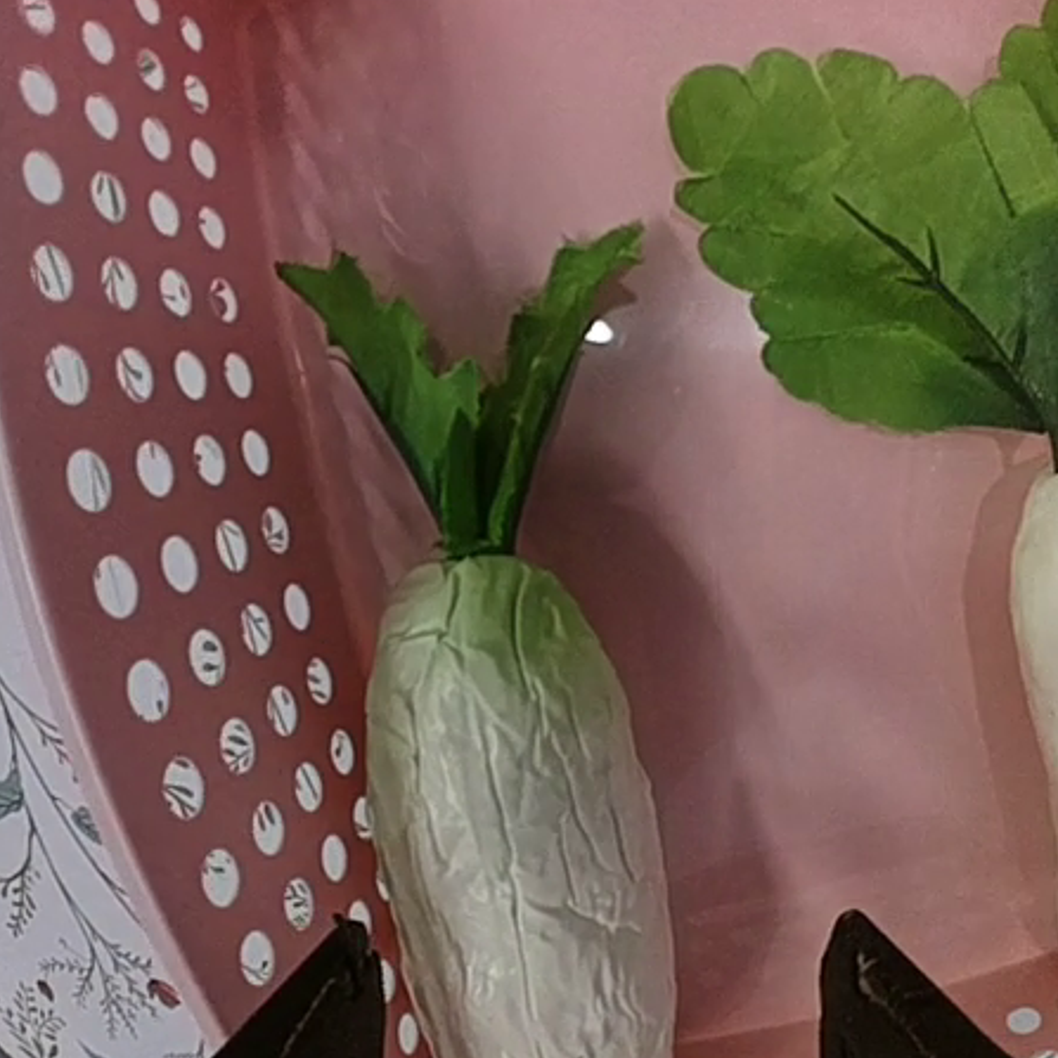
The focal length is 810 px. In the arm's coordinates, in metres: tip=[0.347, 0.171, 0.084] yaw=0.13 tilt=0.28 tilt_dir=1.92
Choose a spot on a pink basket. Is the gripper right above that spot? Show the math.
Pink basket: pixel (786, 573)
Spot straight below the gripper: (610, 831)
Offset right in the picture ≈ 0.034 m
Offset up in the picture ≈ 0.035 m
Picture right, in the arm's axes = (cos(yaw), sin(yaw)) = (cos(0.13), sin(0.13)) = (0.992, 0.130)
Picture up, in the arm's axes = (-sin(yaw), cos(yaw)) = (-0.130, 0.992)
Move = offset right * picture right + offset up * picture up = 0.034 * (0.992, 0.130) + 0.035 * (-0.130, 0.992) = (0.029, 0.039) m
Target = tip + move = (0.347, 0.171) + (0.029, 0.039) = (0.376, 0.210) m
Length of the move = sqrt(0.029^2 + 0.039^2) = 0.049 m
Lined up (within 0.02 m)? 0.049 >= 0.02, so no
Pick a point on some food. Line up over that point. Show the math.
Food: pixel (919, 235)
Spot straight below the gripper: (610, 831)
Offset right in the picture ≈ 0.055 m
Offset up in the picture ≈ 0.099 m
Picture right, in the arm's axes = (cos(yaw), sin(yaw)) = (cos(0.13), sin(0.13)) = (0.992, 0.130)
Picture up, in the arm's axes = (-sin(yaw), cos(yaw)) = (-0.130, 0.992)
Move = offset right * picture right + offset up * picture up = 0.055 * (0.992, 0.130) + 0.099 * (-0.130, 0.992) = (0.042, 0.105) m
Target = tip + move = (0.347, 0.171) + (0.042, 0.105) = (0.389, 0.276) m
Length of the move = sqrt(0.042^2 + 0.105^2) = 0.113 m
Lined up to begin with (within 0.02 m)? 0.113 >= 0.02, so no
